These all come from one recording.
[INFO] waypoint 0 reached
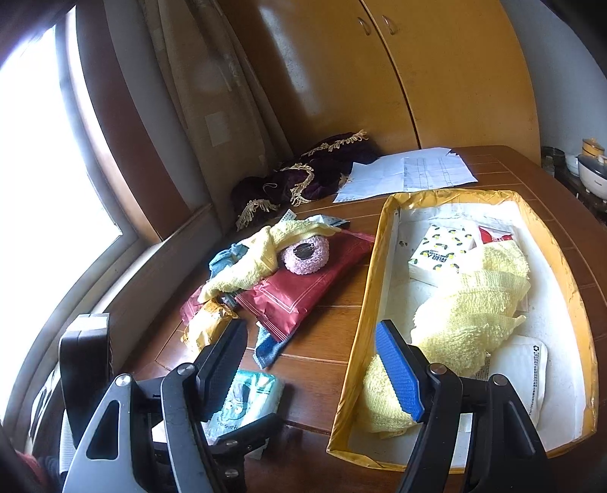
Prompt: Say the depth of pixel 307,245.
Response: ~26.5 centimetres.

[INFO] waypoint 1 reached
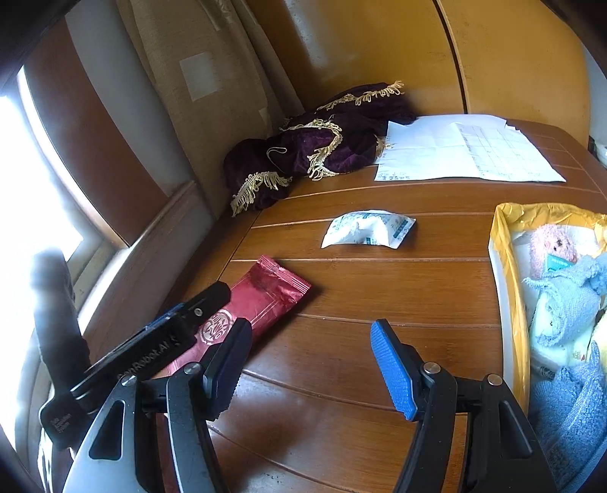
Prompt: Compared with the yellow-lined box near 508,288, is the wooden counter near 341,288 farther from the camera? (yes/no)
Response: Yes.

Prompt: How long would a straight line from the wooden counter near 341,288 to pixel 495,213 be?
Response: ~14.8 centimetres.

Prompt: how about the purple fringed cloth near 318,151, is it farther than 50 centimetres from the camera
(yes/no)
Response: No.

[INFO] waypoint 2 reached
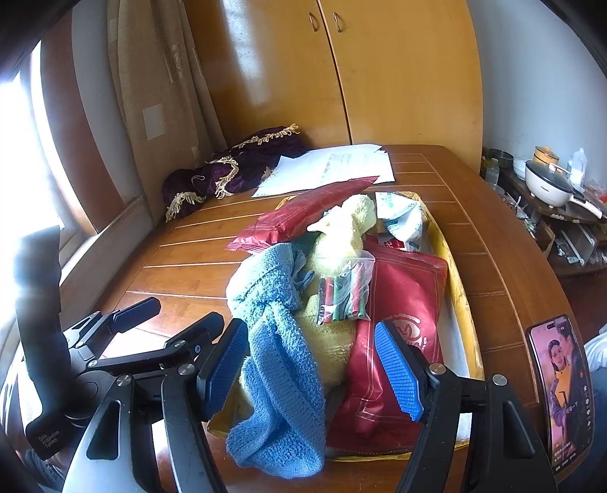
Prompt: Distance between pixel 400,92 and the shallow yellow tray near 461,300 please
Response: ~60.2 centimetres.

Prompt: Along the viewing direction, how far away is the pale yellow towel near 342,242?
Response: ~18.6 centimetres.

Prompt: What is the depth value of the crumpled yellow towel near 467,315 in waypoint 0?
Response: ~11.5 centimetres.

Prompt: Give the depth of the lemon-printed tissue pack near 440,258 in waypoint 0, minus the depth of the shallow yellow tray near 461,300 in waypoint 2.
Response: 3.7 centimetres.

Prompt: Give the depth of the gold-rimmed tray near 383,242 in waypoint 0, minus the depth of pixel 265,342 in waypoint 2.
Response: 9.6 centimetres.

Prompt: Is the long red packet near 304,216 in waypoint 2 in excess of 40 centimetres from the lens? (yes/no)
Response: No.

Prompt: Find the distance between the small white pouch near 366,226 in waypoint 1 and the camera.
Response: ~20.2 centimetres.

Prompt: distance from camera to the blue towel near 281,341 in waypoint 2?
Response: ~13.5 centimetres.

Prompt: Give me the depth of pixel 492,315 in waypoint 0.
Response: ~11.4 centimetres.

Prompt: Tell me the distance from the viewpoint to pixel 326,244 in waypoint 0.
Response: ~27.1 centimetres.

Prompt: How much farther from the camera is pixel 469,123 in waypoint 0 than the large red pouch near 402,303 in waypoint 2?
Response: 28.8 centimetres.

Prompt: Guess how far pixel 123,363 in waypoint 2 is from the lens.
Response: ~8.4 centimetres.

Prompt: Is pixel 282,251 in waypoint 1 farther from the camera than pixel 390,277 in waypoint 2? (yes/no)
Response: Yes.

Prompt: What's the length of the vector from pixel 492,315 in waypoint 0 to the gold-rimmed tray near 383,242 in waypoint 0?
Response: ~13.3 centimetres.

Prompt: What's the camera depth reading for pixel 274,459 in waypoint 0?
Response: ~13.3 centimetres.

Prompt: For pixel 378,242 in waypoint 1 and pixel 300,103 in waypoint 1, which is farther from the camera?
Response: Pixel 300,103 in waypoint 1.

